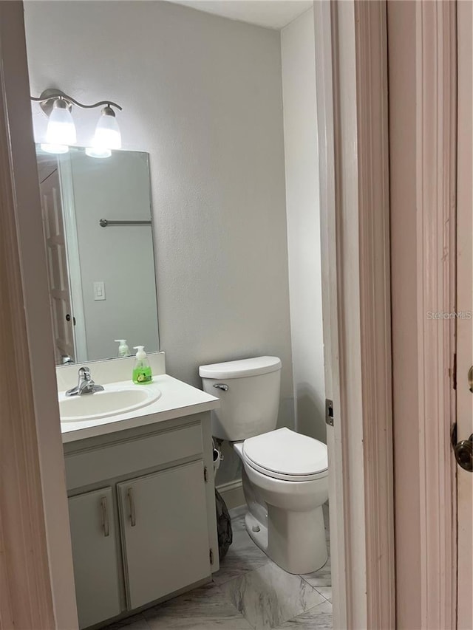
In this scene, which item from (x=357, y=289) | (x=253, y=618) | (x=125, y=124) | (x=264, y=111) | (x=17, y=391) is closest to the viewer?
(x=17, y=391)

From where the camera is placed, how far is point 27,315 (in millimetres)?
641

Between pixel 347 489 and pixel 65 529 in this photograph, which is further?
pixel 347 489

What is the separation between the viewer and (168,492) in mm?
1699

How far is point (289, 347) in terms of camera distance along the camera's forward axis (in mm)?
2580

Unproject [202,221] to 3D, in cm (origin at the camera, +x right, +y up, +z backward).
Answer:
(-16, 44, -224)

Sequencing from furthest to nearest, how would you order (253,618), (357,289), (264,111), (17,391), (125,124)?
(264,111) > (125,124) > (253,618) > (357,289) > (17,391)

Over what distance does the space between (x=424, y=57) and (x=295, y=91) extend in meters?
1.62

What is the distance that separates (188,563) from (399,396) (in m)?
1.21

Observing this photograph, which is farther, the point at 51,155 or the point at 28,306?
the point at 51,155

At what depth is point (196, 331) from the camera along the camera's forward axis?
89.0 inches

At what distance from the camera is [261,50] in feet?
7.63

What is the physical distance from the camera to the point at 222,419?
2.16 meters

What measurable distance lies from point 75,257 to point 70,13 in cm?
95

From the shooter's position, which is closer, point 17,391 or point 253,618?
point 17,391

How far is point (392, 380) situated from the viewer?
97cm

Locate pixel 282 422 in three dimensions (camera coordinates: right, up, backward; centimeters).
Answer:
(25, -58, -257)

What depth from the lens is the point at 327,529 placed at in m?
2.19

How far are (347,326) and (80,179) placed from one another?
142cm

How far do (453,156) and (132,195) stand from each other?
4.91ft

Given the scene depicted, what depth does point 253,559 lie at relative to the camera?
203cm

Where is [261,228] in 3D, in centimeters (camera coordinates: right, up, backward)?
(13, 44, -243)

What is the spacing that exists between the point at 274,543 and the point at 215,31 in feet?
7.48
